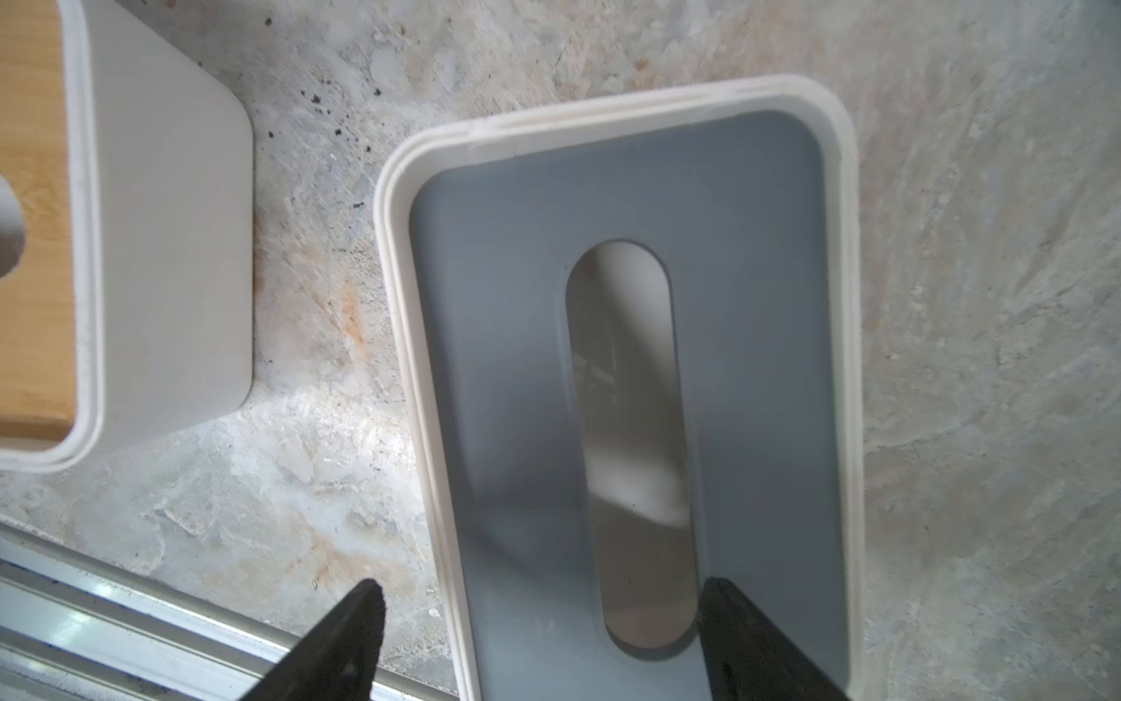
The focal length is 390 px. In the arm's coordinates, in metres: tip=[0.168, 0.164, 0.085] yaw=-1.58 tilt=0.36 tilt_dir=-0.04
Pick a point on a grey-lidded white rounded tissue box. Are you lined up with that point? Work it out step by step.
Grey-lidded white rounded tissue box: pixel (497, 304)
Going straight down, the gripper lands at: (544, 540)
Gap right in the image ≈ -0.014 m
Gap up in the image ≈ 0.067 m
Image right, in the arm's axes = (cos(yaw), sin(yaw)) = (cos(-1.58), sin(-1.58)) = (-0.009, -1.000)
Image up, in the arm's axes = (-sin(yaw), cos(yaw)) = (1.000, -0.009)
Move = gap right × image right + gap up × image up = -0.014 × (-0.009, -1.000) + 0.067 × (1.000, -0.009) = (0.067, 0.013) m
New position = tip + move = (0.168, 0.164) + (0.067, 0.013) = (0.235, 0.177) m
Length of the move = √(0.067² + 0.013²) = 0.068 m
Lined up (within 0.02 m)? 0.068 ≥ 0.02, so no
